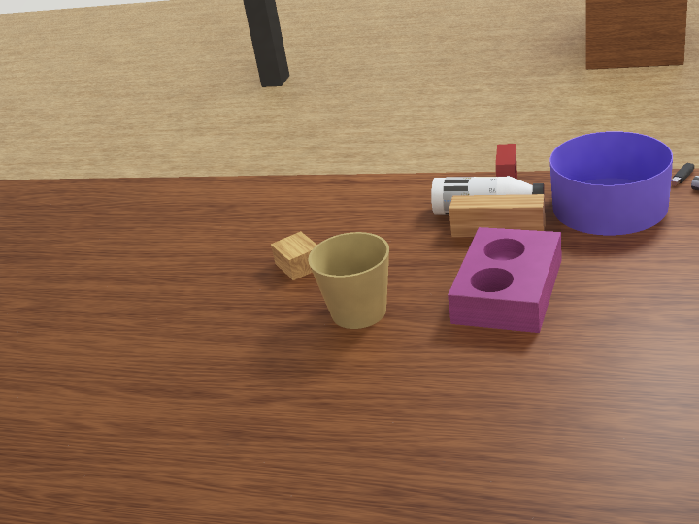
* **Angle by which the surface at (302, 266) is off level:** 90 degrees
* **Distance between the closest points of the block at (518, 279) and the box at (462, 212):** 40 millimeters
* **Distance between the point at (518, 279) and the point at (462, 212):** 171 millimeters
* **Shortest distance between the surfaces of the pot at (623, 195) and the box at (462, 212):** 17 millimeters
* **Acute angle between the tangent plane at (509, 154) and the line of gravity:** 89 degrees
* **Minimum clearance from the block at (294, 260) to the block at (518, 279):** 189 millimeters
